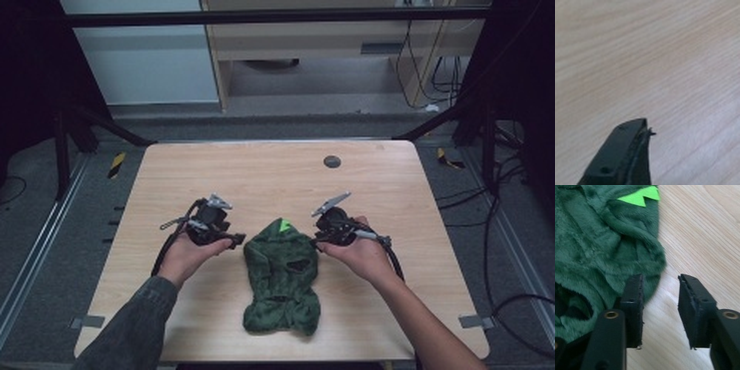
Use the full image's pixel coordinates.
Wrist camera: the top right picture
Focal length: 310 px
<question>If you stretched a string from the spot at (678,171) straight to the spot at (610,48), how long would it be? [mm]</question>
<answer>79 mm</answer>
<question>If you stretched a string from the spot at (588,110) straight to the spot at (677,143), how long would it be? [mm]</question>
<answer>49 mm</answer>
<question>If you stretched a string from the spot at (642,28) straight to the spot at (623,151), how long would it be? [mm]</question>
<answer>116 mm</answer>
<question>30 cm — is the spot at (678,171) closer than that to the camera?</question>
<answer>yes</answer>
